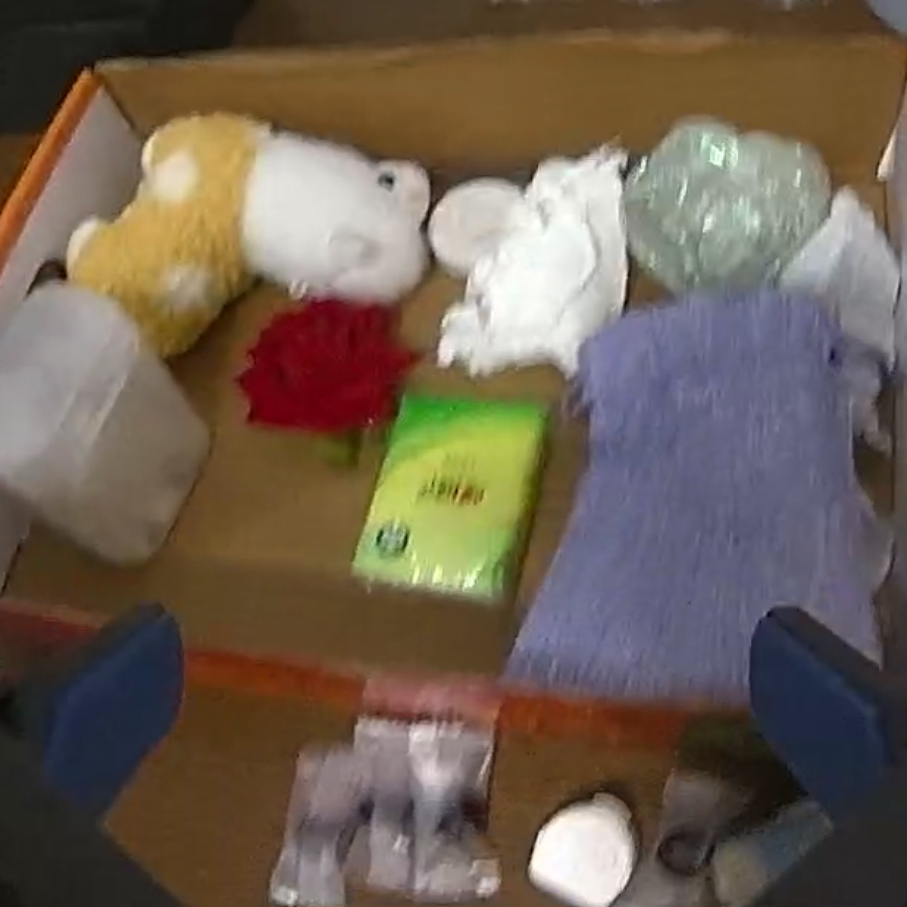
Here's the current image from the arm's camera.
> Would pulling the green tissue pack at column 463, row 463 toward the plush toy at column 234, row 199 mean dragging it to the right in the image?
no
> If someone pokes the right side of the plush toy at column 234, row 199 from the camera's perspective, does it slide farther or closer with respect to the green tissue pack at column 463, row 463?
farther
